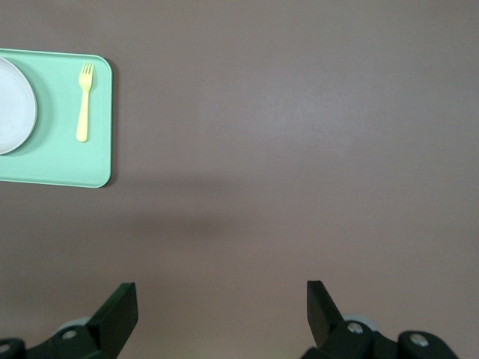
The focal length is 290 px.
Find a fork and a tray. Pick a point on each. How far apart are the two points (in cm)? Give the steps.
Fork: pixel (84, 101), depth ≈ 58.1 cm
Tray: pixel (68, 160), depth ≈ 60.0 cm
Offset in the image plane ≈ 12.6 cm
Depth offset = 60.0 - 58.1 = 1.9 cm
Distance = √(offset in the image plane² + depth offset²) = √(12.6² + 1.9²) = 12.7 cm
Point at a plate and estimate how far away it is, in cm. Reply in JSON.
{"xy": [13, 105], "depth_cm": 58.1}
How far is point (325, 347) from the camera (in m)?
0.092
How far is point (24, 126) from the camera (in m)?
0.590
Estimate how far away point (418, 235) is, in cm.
59.9
